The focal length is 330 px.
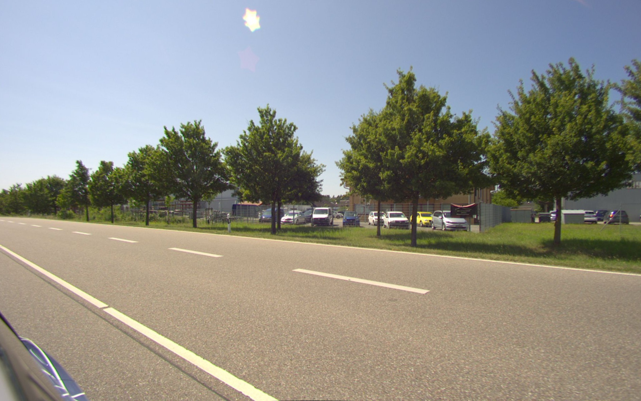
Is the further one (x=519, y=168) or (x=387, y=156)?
(x=519, y=168)

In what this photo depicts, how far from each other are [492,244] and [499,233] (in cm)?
487

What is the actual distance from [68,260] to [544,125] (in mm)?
18568

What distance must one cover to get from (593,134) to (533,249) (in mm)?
5415

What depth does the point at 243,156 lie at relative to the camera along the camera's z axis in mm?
20573

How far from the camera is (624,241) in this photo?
53.5 ft

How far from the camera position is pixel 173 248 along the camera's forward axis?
1136 centimetres

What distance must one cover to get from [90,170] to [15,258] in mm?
46327

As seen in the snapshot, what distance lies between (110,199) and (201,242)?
34.2 meters

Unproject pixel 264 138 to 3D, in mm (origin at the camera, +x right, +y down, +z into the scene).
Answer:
(-3119, -3637, 20453)

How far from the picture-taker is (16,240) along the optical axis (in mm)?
15420

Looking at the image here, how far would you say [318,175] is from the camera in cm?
2927

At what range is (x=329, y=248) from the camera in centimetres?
1098

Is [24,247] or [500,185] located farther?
[500,185]

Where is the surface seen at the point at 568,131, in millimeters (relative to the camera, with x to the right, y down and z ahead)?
(10679, -2776, 14077)

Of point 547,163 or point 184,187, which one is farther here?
point 184,187

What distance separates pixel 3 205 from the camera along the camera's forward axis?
6257cm

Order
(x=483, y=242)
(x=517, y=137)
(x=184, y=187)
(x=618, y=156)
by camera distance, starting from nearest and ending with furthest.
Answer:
(x=618, y=156) < (x=517, y=137) < (x=483, y=242) < (x=184, y=187)

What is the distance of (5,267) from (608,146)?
20238 mm

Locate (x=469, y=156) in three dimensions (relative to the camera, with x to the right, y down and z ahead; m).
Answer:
(6.50, -1.74, 14.02)

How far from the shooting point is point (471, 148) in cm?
1339

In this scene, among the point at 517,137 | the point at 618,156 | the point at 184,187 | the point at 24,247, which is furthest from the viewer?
the point at 184,187

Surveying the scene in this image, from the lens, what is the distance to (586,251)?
47.1 feet
